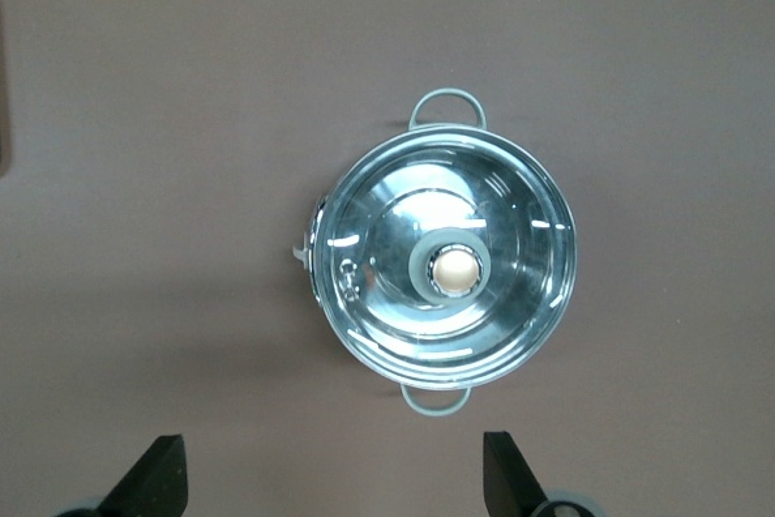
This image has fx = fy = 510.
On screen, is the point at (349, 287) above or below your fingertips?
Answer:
Above.
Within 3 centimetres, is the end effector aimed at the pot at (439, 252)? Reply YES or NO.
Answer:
NO.
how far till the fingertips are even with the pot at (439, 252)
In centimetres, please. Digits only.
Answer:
25
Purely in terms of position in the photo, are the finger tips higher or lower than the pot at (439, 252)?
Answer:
Lower.
